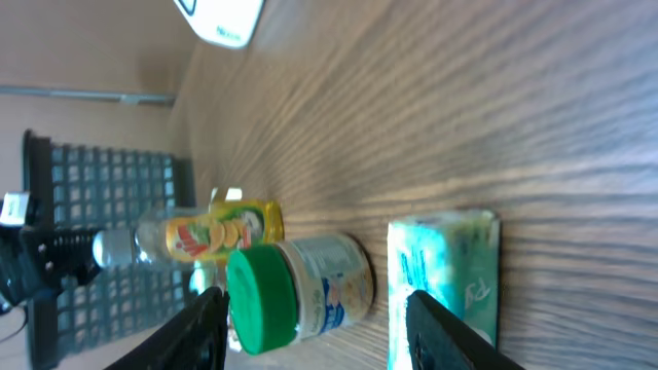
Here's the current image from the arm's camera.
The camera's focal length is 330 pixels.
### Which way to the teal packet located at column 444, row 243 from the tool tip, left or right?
Going by the photo, right.

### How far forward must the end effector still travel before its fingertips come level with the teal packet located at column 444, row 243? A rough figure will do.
Roughly 4 centimetres.

